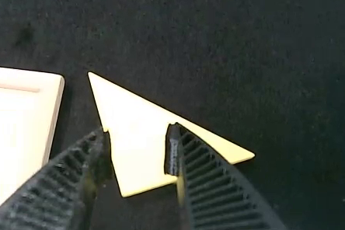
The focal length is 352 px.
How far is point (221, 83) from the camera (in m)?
0.20
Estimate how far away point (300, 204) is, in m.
0.18
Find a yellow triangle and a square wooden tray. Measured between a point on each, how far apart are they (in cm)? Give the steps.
Yellow triangle: at (141, 132), depth: about 17.9 cm
Square wooden tray: at (51, 113), depth: about 18.8 cm
Offset across the image: about 4.8 cm
Depth offset = 18.8 - 17.9 = 0.9 cm
Total distance = sqrt(offset across the image^2 + depth offset^2) = sqrt(4.8^2 + 0.9^2) = 4.9 cm
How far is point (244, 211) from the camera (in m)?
0.09
